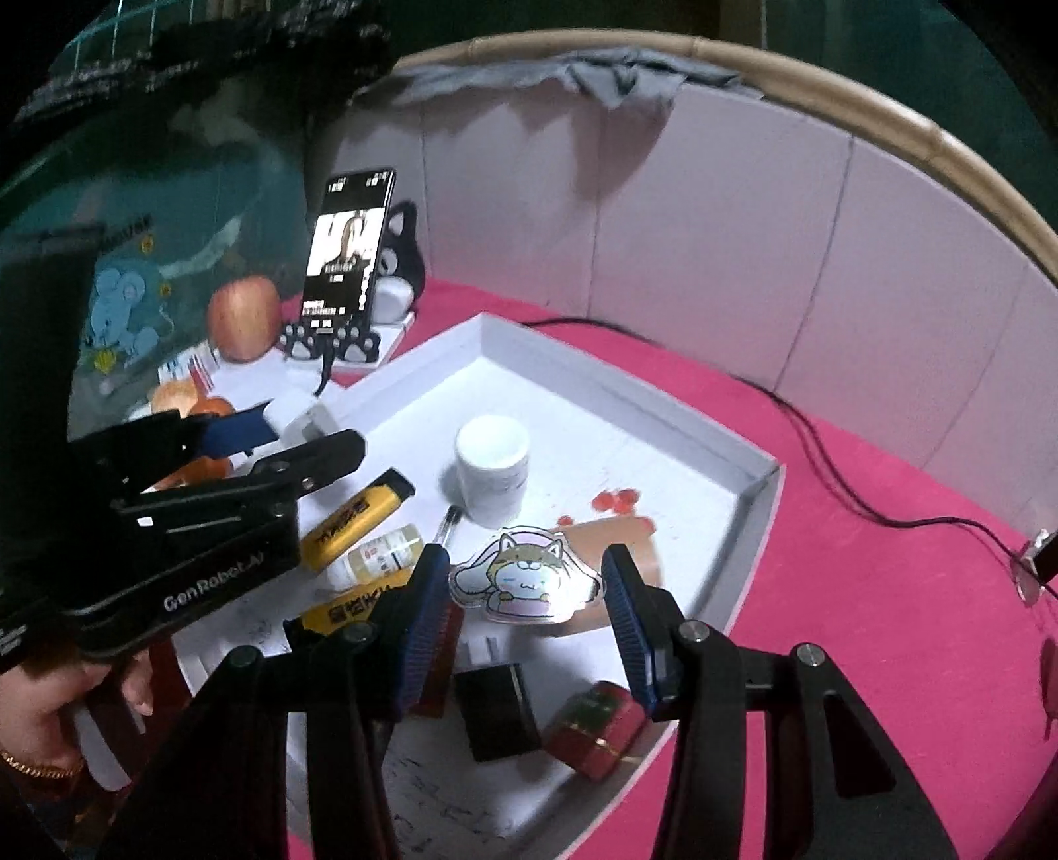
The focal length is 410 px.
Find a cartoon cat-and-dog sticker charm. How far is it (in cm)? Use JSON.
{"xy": [527, 577], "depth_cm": 10.7}
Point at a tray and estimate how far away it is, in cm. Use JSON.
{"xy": [604, 428], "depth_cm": 28.2}
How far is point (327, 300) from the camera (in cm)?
30.0
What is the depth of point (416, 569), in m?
0.101
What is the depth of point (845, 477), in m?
0.256
